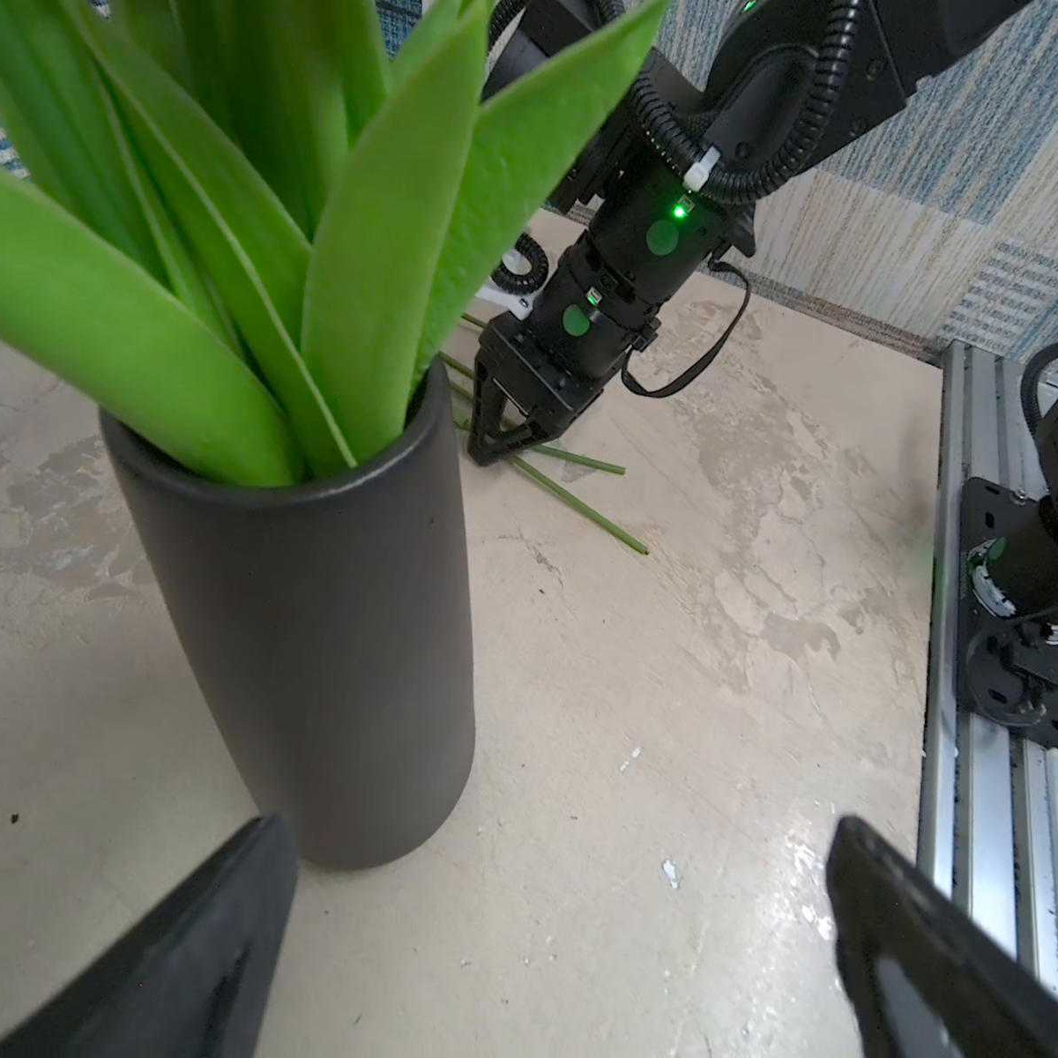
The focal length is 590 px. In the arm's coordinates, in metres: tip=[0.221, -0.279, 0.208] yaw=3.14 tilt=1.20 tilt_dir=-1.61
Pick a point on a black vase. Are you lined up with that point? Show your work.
Black vase: at (314, 582)
Where the gripper would land, going straight down: (495, 991)
Offset right in the image ≈ -0.048 m
Offset up in the image ≈ 0.047 m
Image right, in the arm's axes = (cos(yaw), sin(yaw)) = (cos(3.14), sin(3.14)) = (-1.000, 0.002)
Image up, in the arm's axes = (-sin(yaw), cos(yaw)) = (-0.002, -1.000)
Move = offset right · image right + offset up · image up = -0.048 · (-1.000, 0.002) + 0.047 · (-0.002, -1.000) = (0.048, -0.047) m
New position = tip + move = (0.221, -0.279) + (0.048, -0.047) = (0.269, -0.326) m
Length of the move = √(0.048² + (-0.047)²) = 0.067 m
Lined up (within 0.02 m)? 0.067 ≥ 0.02, so no
